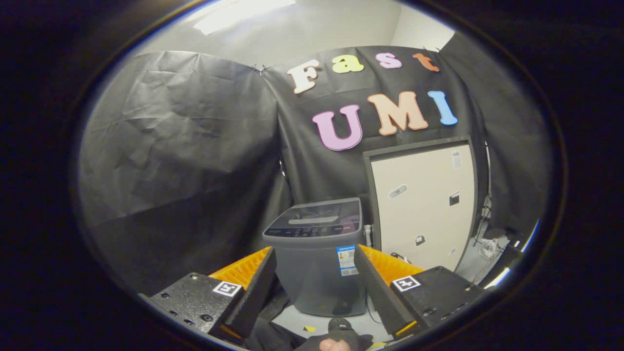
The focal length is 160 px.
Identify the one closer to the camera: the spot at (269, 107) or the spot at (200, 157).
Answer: It's the spot at (200, 157).
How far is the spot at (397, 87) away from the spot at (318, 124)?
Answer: It's about 21.5 inches.
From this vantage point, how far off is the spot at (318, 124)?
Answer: About 32.5 inches from the camera.
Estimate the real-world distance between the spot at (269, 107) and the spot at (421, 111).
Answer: I'd say 34.9 inches.
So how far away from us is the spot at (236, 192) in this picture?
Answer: Approximately 22.9 inches.
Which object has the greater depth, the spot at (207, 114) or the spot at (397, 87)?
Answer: The spot at (397, 87) is the farther one.
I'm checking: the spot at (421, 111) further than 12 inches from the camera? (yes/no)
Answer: Yes.
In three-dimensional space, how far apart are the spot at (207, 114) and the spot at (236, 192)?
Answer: ~15.5 inches
